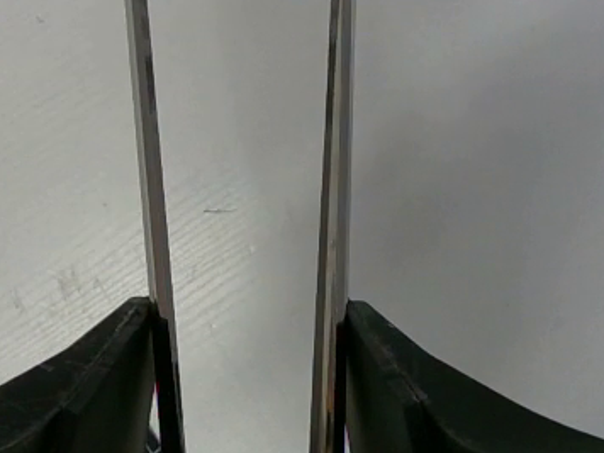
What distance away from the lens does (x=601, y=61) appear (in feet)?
0.841

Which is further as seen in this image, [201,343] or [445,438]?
[201,343]

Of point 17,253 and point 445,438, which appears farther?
point 17,253

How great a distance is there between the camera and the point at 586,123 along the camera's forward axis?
10.11 inches

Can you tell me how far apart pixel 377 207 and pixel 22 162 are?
141 millimetres

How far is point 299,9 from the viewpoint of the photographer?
0.256 m

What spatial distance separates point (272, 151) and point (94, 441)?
0.177 metres

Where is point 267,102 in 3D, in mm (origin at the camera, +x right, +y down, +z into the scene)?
(-14, -48, 257)

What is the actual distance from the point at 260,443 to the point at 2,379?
106 mm

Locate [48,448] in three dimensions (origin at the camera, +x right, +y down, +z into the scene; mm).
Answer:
(-28, 25, 72)

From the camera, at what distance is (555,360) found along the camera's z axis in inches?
10.19

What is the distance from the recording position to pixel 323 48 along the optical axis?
10.10 inches

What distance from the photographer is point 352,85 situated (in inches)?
10.11

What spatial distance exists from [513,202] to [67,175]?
0.172 meters

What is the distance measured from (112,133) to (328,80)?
0.283 ft

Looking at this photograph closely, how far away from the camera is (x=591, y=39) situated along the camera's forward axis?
25.6 cm

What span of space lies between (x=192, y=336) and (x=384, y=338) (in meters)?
0.157

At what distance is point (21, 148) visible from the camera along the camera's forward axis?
0.258 m

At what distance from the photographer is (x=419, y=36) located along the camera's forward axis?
0.841 ft

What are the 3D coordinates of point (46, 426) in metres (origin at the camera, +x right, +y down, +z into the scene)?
(-0.029, 0.023, 0.075)
